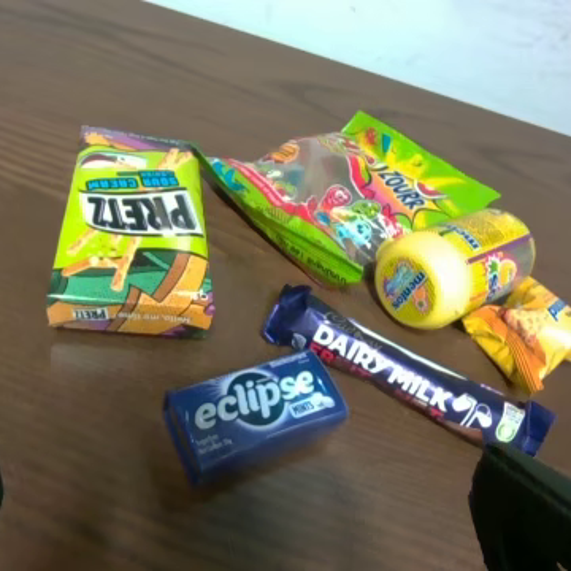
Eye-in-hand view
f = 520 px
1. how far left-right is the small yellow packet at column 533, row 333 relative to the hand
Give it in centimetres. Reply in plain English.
The off-center distance of the small yellow packet at column 533, row 333 from the gripper centerline is 16.3 cm right.
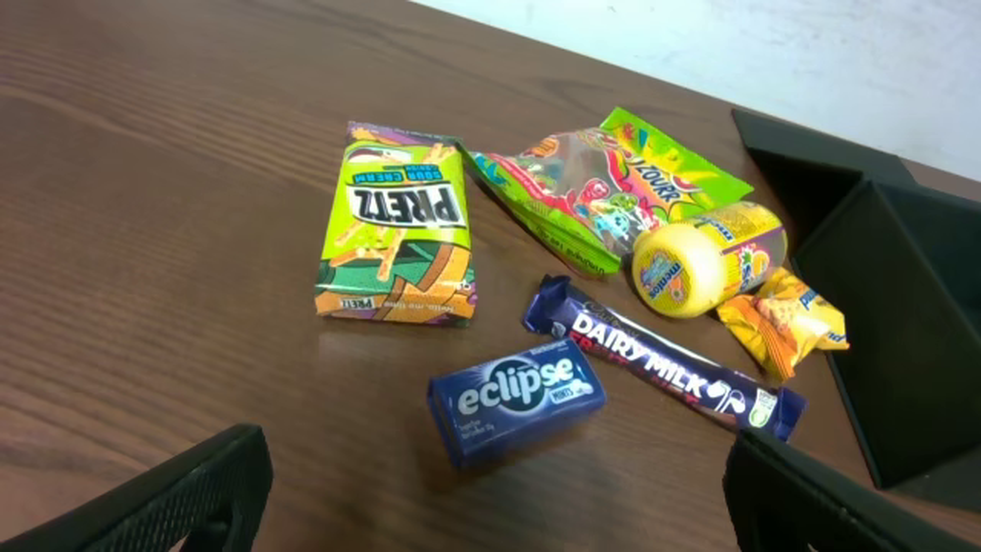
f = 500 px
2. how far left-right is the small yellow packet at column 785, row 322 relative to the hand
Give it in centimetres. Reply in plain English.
The off-center distance of the small yellow packet at column 785, row 322 from the gripper centerline is 16.3 cm right.
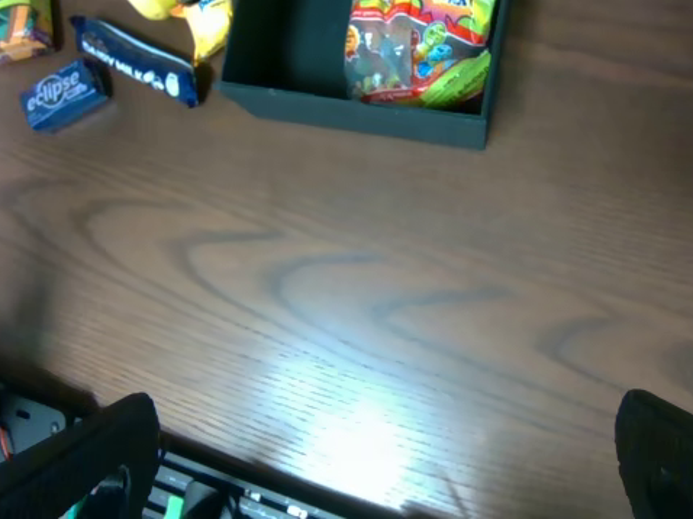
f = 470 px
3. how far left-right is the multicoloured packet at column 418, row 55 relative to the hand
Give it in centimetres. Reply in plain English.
The off-center distance of the multicoloured packet at column 418, row 55 from the gripper centerline is 2.7 cm right.
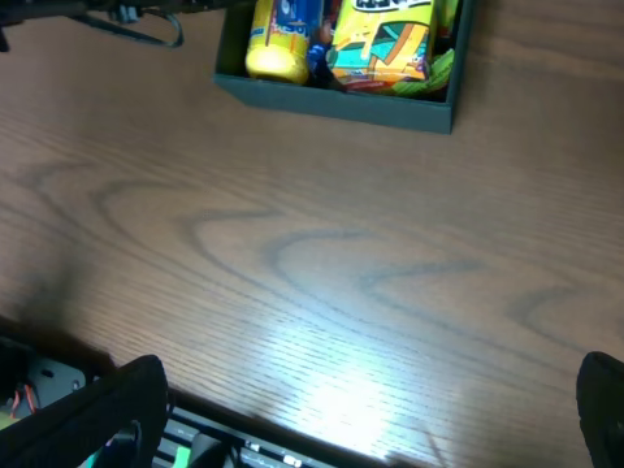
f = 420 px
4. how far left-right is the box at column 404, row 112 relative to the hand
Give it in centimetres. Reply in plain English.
The off-center distance of the box at column 404, row 112 from the gripper centerline is 3.0 cm right.
